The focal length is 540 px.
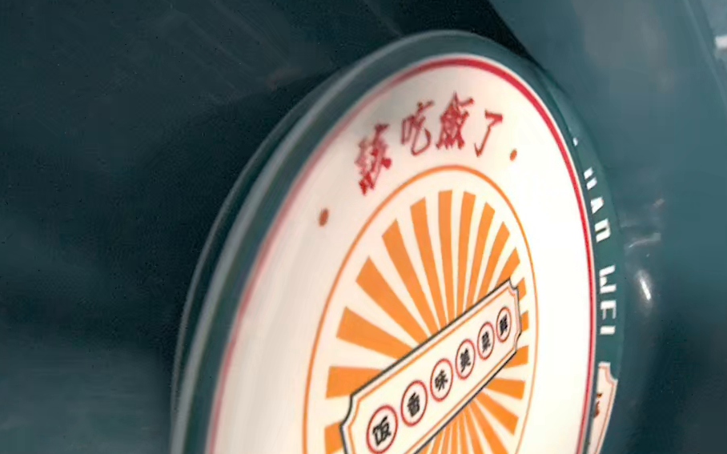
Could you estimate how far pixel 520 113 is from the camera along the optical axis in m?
0.165

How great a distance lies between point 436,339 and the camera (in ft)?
0.517

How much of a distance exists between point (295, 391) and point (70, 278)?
5.2 centimetres

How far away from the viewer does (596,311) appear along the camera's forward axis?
0.208m

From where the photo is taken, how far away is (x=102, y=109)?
12.6 cm

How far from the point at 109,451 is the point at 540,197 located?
142 mm

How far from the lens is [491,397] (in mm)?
178

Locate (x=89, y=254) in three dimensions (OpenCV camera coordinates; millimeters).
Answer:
(-57, 6, 126)

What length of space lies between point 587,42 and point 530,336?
96 mm

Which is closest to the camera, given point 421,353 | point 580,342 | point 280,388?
point 280,388

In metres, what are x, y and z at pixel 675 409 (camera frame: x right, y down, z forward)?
(0.160, 0.088, 0.246)

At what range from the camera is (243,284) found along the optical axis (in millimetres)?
101

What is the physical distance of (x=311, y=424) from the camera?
121mm

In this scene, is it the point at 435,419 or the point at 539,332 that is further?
the point at 539,332

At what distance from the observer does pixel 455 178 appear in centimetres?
15.5

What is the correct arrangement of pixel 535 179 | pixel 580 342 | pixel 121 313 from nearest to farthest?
pixel 121 313 < pixel 535 179 < pixel 580 342

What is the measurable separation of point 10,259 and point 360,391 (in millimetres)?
77

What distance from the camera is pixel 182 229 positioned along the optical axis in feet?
0.458

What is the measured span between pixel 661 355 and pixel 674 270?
4.6 cm

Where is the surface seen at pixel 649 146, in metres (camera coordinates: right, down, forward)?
(0.110, -0.028, 0.194)

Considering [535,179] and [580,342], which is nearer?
[535,179]

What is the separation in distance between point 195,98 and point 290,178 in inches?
1.69

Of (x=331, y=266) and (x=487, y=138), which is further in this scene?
(x=487, y=138)
